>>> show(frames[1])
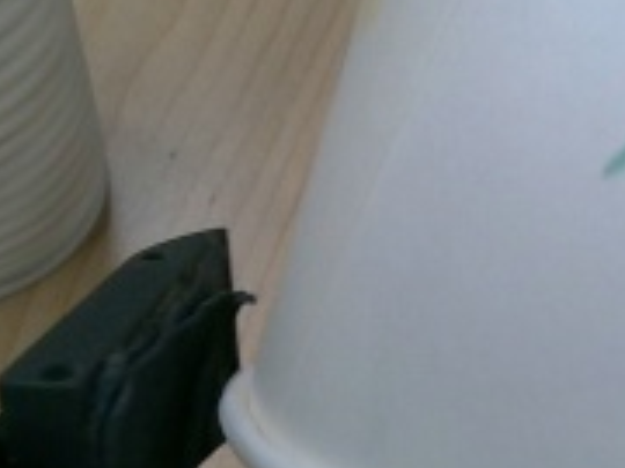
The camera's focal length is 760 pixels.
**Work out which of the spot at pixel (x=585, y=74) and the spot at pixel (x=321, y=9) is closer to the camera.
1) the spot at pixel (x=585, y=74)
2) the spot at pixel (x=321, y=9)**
1

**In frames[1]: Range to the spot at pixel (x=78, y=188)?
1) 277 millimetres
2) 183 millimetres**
2

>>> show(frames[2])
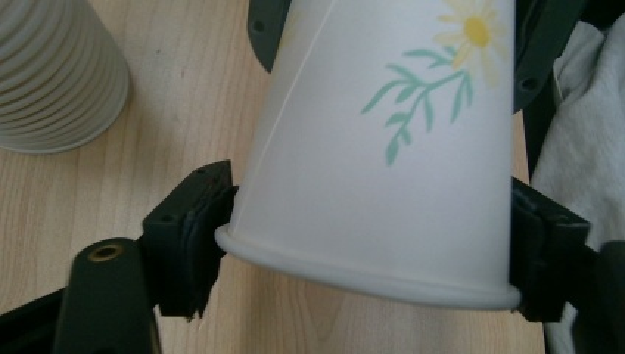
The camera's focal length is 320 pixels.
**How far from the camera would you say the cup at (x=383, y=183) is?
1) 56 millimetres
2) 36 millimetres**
1

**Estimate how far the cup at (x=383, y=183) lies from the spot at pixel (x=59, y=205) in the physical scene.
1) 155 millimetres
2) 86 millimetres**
1

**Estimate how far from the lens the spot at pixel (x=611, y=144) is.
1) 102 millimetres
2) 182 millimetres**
2

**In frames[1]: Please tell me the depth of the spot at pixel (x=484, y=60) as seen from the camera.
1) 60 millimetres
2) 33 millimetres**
1

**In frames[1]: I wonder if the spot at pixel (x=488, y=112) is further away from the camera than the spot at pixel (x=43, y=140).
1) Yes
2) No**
2

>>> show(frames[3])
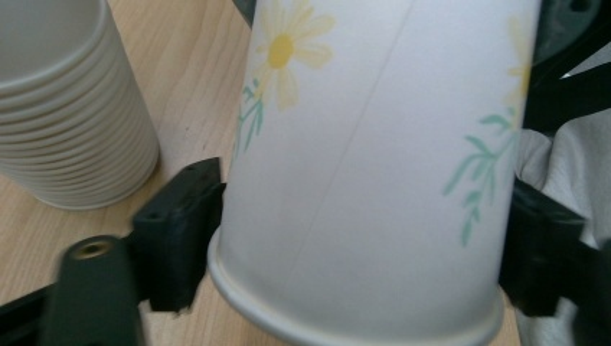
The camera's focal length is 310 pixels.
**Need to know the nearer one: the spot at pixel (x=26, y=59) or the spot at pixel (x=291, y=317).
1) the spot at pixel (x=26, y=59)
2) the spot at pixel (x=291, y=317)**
2

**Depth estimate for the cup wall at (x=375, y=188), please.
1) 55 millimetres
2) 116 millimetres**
1

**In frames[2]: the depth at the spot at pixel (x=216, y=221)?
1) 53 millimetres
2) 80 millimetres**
2

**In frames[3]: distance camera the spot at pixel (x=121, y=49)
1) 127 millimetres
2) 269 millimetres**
1

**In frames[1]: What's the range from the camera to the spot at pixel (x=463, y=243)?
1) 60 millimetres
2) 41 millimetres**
1

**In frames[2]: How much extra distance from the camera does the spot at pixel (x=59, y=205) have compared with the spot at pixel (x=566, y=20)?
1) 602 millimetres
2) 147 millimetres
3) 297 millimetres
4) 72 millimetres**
4

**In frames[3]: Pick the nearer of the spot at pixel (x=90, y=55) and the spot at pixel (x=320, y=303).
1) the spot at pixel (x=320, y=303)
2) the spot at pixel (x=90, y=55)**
1

